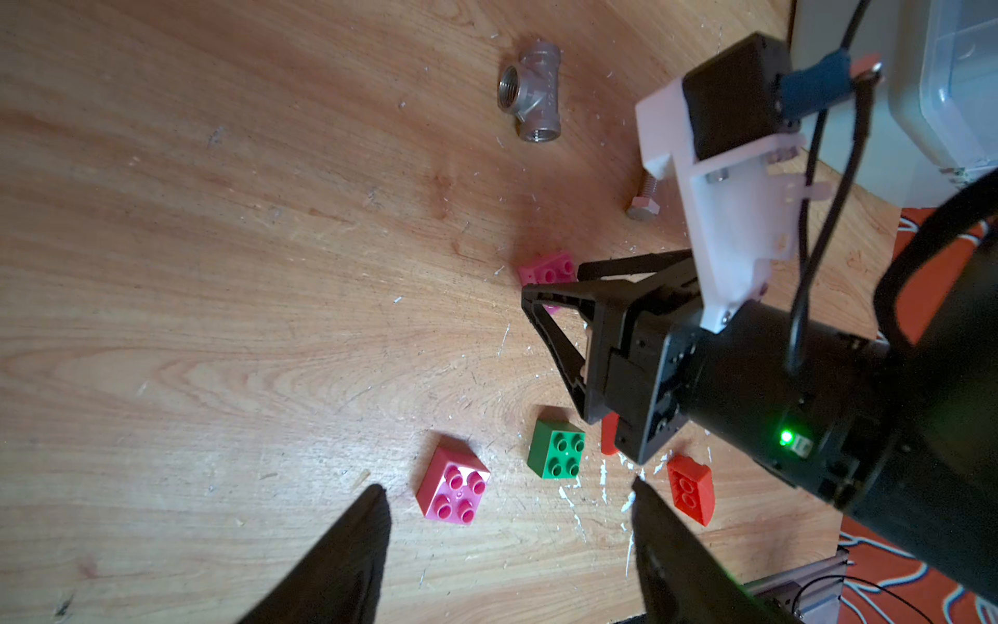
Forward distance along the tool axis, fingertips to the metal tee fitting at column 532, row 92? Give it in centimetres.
16.9cm in the pointing direction.
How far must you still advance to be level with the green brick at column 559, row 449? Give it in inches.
Estimated 4.3in.
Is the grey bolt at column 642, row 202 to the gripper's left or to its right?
The answer is right.
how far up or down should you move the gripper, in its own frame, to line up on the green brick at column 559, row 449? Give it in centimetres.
It's 10.3cm down in the gripper's frame.
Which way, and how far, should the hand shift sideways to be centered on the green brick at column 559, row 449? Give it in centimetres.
I'd say 3.8cm right.
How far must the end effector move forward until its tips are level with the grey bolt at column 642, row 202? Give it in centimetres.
Roughly 20.5cm.
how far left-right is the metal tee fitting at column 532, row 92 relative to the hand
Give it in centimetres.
1.6cm right, approximately.
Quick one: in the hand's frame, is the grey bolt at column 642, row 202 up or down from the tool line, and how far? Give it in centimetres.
Shift 3.2cm up.
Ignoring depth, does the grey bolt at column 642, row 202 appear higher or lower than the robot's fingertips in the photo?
The grey bolt at column 642, row 202 is higher in the photo.
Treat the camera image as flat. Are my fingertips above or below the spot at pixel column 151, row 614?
In the camera image, the fingertips are above the spot at pixel column 151, row 614.
